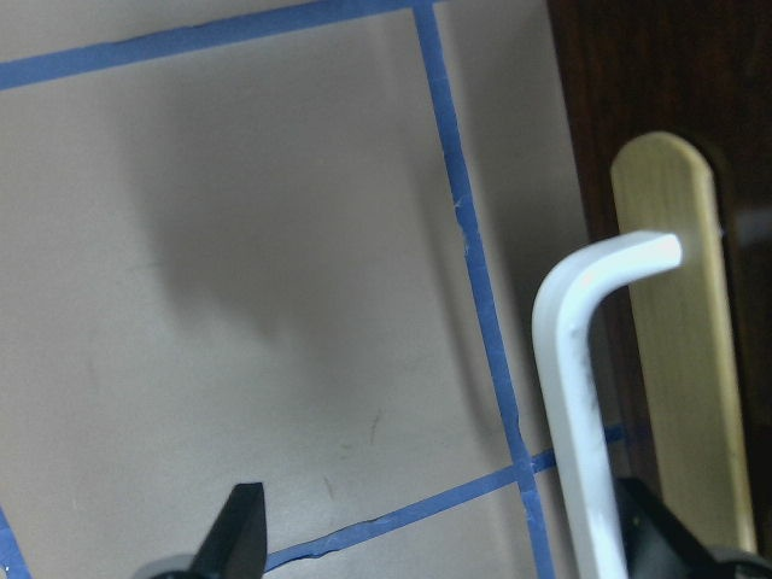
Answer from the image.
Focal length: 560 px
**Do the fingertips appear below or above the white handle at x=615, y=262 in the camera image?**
Below.

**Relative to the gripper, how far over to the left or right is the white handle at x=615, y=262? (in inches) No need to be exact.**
Right: 2 inches.

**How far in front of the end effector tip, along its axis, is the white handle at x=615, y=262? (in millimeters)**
16 millimeters.

